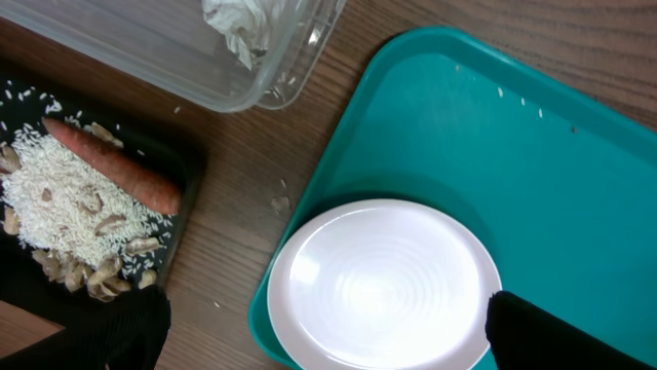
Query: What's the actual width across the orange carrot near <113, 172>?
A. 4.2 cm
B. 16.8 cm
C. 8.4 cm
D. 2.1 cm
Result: D
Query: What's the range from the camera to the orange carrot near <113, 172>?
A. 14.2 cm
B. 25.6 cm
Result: B
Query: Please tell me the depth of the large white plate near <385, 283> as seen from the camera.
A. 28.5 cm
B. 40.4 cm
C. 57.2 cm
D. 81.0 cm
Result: A
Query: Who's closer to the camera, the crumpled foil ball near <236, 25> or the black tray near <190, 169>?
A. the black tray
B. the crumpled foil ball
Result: B
